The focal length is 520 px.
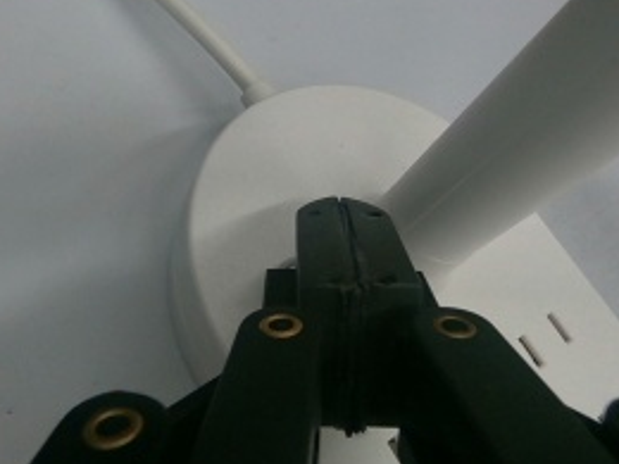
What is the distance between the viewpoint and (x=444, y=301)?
0.393ft

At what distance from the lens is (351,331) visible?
77mm

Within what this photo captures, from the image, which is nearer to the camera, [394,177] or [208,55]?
[394,177]

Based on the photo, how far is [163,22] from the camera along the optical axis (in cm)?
17.1

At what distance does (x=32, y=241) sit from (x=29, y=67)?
0.056 m

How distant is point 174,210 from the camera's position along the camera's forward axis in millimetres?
143

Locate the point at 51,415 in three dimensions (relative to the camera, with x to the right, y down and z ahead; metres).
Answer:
(-0.056, 0.040, 0.111)

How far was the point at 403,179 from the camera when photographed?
91 mm

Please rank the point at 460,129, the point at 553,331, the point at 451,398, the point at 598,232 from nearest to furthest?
the point at 451,398 < the point at 460,129 < the point at 553,331 < the point at 598,232

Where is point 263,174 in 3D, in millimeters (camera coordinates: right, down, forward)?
(-11, -13, 121)

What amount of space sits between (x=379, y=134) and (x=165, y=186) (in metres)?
0.062

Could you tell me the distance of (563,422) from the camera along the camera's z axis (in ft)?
0.183

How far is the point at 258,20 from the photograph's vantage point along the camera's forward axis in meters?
0.189

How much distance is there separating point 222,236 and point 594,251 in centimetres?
15.4

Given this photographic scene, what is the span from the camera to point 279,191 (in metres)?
0.120

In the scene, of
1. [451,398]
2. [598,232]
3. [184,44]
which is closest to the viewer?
[451,398]

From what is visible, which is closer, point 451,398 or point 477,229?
point 451,398

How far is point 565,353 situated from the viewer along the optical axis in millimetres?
129

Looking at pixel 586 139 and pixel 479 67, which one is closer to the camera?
pixel 586 139

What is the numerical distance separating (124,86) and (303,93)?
58mm

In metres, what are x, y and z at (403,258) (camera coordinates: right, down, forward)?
(0.015, 0.004, 0.082)

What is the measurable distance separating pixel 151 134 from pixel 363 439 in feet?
0.344

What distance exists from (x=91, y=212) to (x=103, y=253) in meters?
0.012
